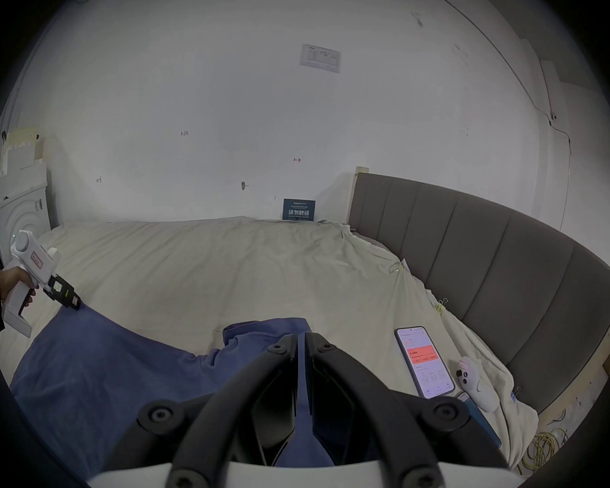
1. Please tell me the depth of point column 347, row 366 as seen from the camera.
6.8 cm
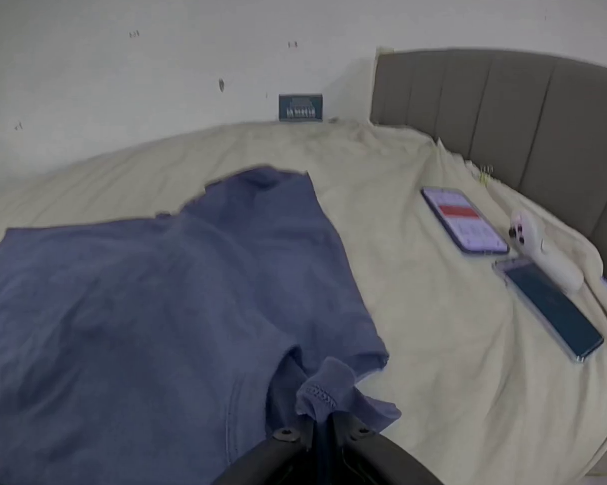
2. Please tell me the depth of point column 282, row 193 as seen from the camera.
35.7 cm
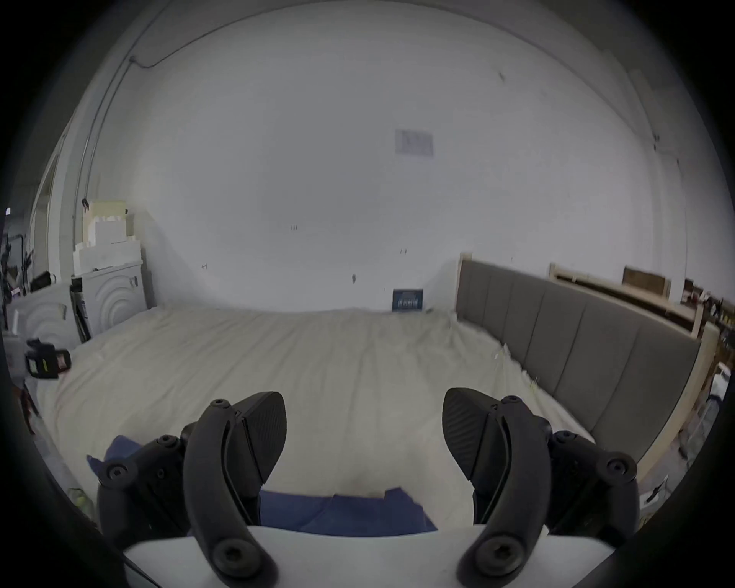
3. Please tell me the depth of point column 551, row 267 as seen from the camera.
121.2 cm
